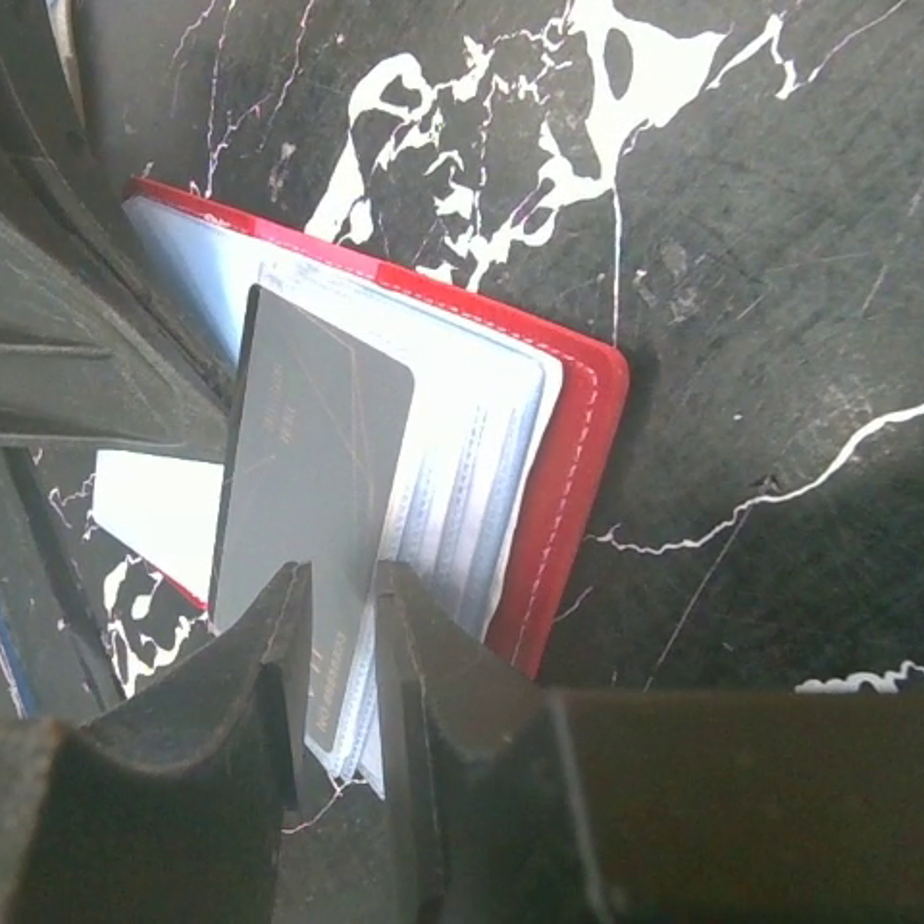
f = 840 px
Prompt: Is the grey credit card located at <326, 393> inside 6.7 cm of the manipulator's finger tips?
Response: yep

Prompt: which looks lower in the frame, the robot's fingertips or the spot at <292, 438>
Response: the robot's fingertips

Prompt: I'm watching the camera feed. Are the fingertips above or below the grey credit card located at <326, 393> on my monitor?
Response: below

